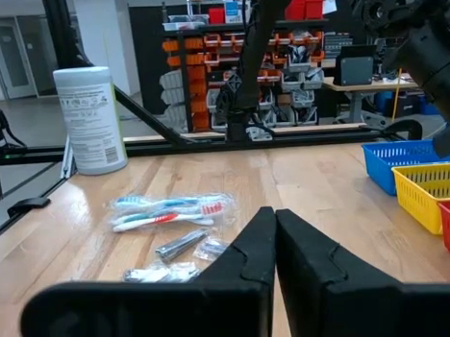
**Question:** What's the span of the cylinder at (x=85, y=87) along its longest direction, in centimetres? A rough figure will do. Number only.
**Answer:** 21

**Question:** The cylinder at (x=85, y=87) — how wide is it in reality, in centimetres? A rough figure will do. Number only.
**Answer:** 10

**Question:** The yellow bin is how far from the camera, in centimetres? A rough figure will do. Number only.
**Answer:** 46

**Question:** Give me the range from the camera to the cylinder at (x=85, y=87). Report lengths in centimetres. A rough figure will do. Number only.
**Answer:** 58

